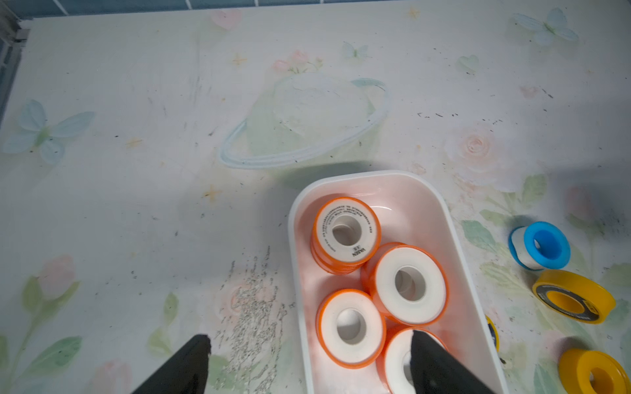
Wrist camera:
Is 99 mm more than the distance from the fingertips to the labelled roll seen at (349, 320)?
no

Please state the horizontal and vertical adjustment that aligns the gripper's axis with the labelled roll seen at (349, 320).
right by 46 mm and down by 131 mm

